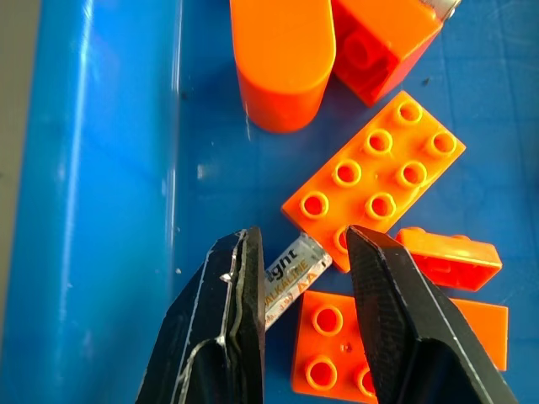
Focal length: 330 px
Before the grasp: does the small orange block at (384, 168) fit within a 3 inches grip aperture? Yes
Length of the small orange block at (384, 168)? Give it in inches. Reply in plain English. 2.3 inches, roughly.
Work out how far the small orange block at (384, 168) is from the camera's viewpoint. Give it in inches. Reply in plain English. Depth: 4.3 inches.
